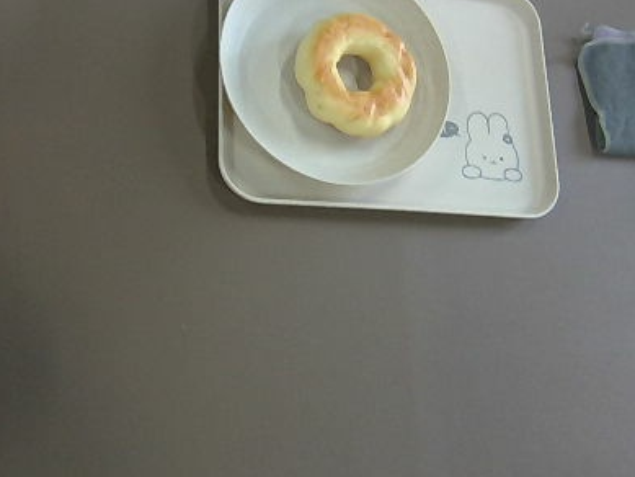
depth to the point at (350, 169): 61.3 cm
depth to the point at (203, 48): 59.5 cm
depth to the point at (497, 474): 61.0 cm
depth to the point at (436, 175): 64.7 cm
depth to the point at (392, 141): 63.2 cm
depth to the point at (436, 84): 64.4 cm
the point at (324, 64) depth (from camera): 59.2 cm
